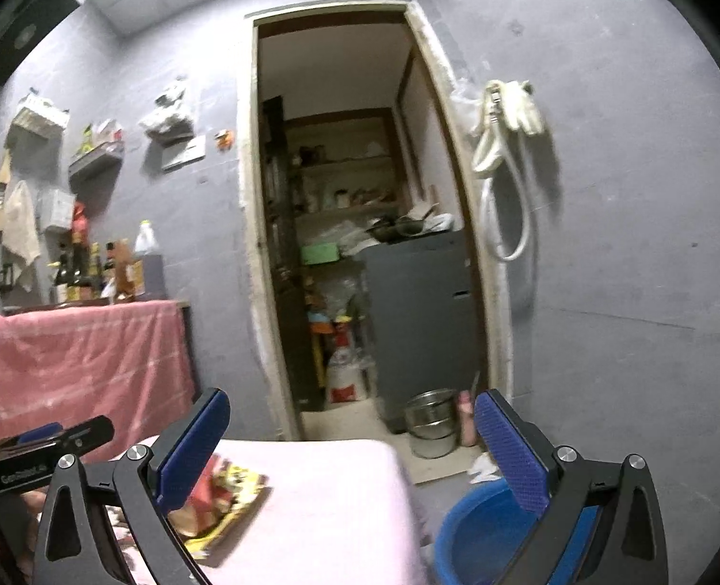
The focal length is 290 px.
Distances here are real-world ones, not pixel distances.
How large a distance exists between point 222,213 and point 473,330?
42.52 inches

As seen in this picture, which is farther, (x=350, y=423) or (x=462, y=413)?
(x=350, y=423)

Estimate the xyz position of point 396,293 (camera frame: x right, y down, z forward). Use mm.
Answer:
(150, 5, 1194)

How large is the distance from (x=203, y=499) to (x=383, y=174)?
7.317 feet

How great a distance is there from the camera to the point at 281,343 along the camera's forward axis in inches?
34.39

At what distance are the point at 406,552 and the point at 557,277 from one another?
2.502 feet

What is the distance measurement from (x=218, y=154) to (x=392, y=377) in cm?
106.6

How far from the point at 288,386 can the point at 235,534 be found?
0.683 metres

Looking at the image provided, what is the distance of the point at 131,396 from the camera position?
427 mm

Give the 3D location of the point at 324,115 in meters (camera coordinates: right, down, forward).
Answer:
(-0.268, -1.407, 2.015)

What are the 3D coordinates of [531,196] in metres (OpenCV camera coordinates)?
(0.508, -0.287, 0.731)

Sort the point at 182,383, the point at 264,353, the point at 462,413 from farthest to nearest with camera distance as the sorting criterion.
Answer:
the point at 462,413 → the point at 264,353 → the point at 182,383

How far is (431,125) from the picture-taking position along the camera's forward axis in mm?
1447

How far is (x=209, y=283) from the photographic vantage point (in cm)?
78.9

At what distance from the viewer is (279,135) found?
1.610 meters

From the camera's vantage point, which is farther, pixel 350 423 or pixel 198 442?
pixel 350 423

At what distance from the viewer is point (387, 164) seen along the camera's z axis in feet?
6.937

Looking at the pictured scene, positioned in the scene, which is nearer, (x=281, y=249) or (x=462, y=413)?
(x=462, y=413)

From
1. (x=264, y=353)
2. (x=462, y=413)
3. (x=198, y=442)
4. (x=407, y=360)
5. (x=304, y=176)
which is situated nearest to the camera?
(x=198, y=442)

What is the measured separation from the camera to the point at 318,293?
6.397ft

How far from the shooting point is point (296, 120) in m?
2.003

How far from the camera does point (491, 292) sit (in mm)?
854

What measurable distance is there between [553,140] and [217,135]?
38.69 inches
